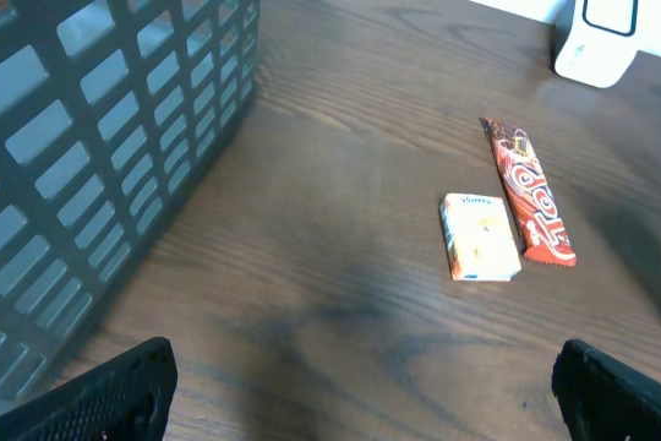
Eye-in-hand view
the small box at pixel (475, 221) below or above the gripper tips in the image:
above
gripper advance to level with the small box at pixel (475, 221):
23.5 centimeters
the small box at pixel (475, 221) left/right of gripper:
right
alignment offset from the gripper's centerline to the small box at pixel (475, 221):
right: 9.7 centimeters, down: 7.7 centimeters
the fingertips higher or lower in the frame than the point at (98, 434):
higher
